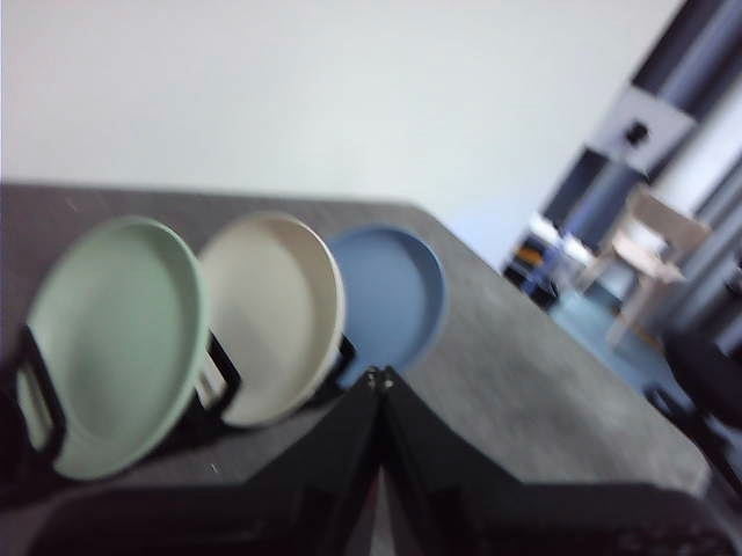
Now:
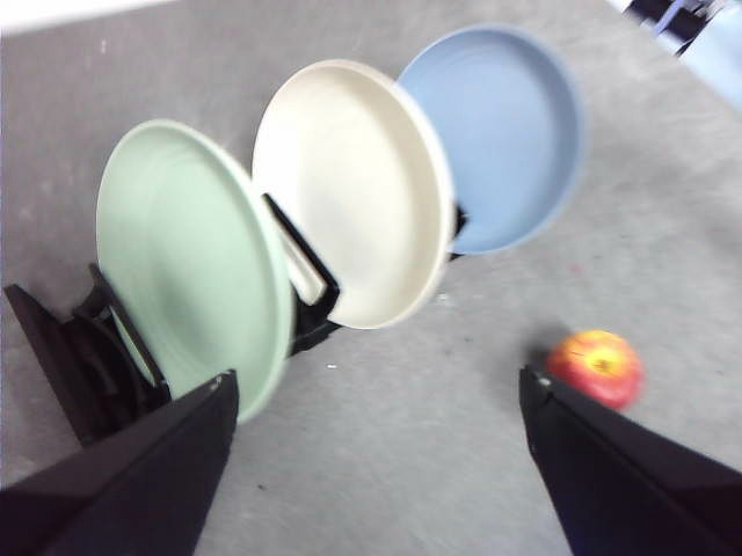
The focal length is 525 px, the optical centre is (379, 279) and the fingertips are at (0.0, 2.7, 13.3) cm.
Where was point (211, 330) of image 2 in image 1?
[112, 404]
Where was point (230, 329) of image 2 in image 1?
[130, 402]
